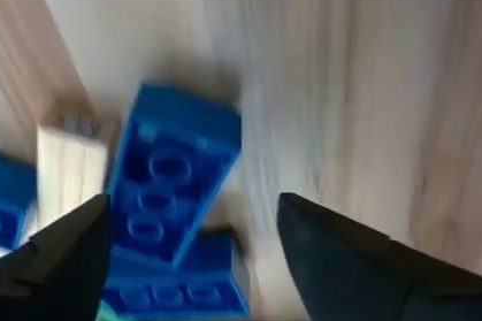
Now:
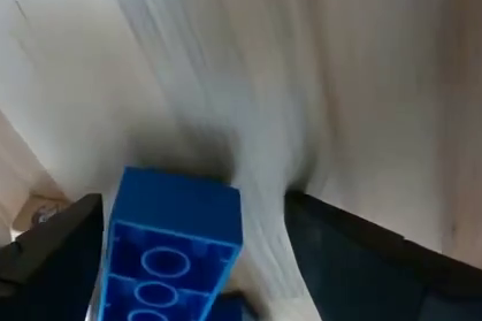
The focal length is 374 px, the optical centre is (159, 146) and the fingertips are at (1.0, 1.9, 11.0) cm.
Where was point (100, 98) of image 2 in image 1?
[150, 24]
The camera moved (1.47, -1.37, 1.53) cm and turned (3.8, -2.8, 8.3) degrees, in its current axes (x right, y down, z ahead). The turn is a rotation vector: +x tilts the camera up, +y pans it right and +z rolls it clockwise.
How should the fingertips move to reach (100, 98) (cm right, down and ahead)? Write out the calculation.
In image 1: (150, 24)
Lens distortion: small
Corrected for the turn = (150, 24) rotated by (-3.8, 2.8, -8.3) degrees = (153, 52)
Disparity in x = 153 - 100 = 53 px
Pixels from centre = 153 - 159 = -6 px
Depth = (focal length * move right - pixels from centre * move ahead) / disparity = (374 * 1.47 - (-6) * 1.53) / 53 = (549.78 - (-9.18)) / 53 = 558.96 / 53 = 10.5 cm
Right of the camera = (x - centre x) * depth / focal length = (100 - 159) * 10.5 / 374 = -1.7 cm
Down from the camera = (y - centre y) * depth / focal length = (98 - 146) * 10.5 / 374 = -1.3 cm
Offset = (right, down, depth) - fingertips = (-1.7, -1.3, 10.5) - (1.0, 1.9, 11.0) = (-2.7, -3.2, -0.5) cm
Between the fingers? no
